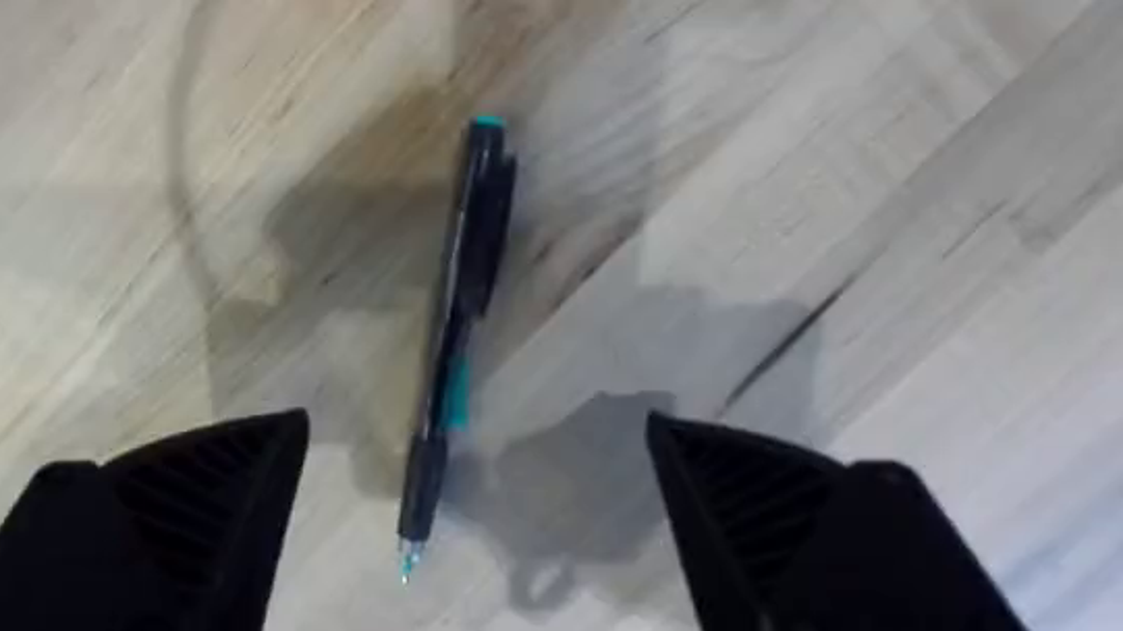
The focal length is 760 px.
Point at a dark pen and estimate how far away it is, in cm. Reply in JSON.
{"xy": [459, 331], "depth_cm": 22.3}
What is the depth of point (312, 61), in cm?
21.2
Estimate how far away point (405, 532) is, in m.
0.240
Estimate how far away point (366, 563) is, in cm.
25.1
